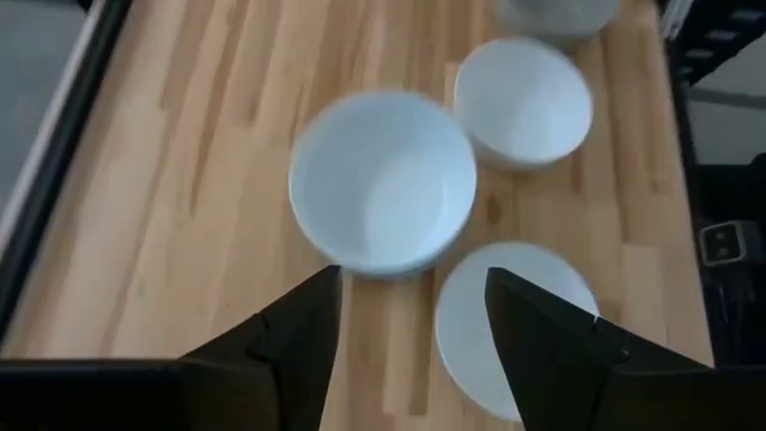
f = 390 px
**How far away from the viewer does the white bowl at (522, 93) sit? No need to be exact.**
0.48m

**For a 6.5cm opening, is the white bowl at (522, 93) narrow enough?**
no

